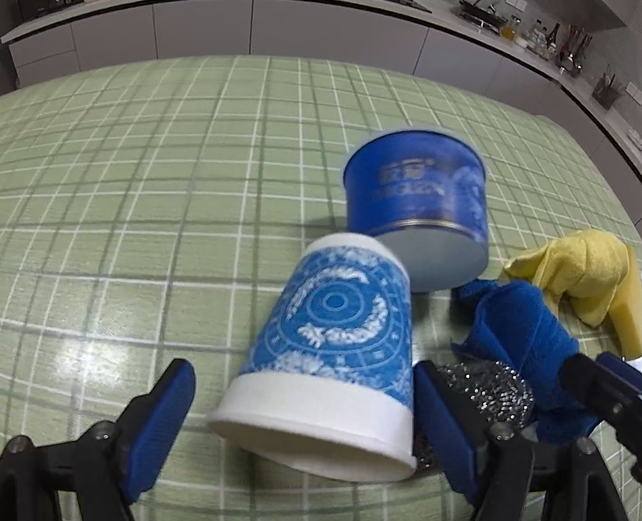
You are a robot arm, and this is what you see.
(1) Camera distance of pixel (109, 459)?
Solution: 5.5 centimeters
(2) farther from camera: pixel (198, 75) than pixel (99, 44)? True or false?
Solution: false
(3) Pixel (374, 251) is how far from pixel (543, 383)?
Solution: 11.2 centimeters
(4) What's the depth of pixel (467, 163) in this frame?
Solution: 13.6 centimeters
